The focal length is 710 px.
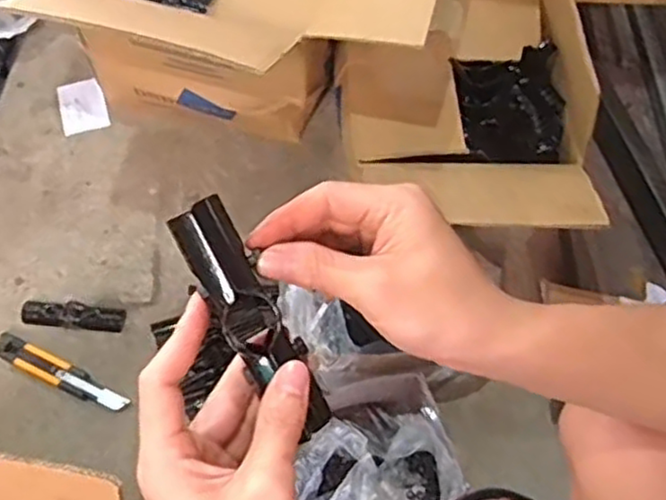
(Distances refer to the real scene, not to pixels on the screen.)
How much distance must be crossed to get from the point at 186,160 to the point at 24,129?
0.837 feet

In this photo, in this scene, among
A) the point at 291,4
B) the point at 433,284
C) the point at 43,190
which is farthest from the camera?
the point at 43,190

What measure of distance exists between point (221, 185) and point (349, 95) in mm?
227

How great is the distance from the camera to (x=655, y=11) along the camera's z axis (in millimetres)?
1072

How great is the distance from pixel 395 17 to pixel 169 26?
0.821 ft

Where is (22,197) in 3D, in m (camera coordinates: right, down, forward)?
(-0.439, -0.074, 1.009)

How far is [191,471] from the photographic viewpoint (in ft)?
1.084

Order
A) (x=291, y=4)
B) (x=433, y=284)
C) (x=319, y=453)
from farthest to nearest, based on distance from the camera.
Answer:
(x=291, y=4), (x=319, y=453), (x=433, y=284)

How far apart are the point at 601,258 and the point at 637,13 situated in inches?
16.94

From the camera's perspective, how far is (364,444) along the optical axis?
0.762 meters

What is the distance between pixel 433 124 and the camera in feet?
2.983

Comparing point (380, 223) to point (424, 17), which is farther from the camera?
point (424, 17)

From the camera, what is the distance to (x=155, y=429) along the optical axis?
1.104 ft

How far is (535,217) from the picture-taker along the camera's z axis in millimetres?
767

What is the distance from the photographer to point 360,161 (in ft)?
2.837

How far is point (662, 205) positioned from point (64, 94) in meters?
0.882

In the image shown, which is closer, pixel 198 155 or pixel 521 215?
pixel 521 215

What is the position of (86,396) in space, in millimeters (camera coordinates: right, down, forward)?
(-303, 180, 878)

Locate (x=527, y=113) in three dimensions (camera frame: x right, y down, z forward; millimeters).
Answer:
(254, -178, 927)

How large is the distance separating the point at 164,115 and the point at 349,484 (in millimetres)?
620

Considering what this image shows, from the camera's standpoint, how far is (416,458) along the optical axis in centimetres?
81.9

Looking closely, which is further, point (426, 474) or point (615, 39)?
point (615, 39)

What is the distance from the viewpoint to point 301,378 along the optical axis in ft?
1.152
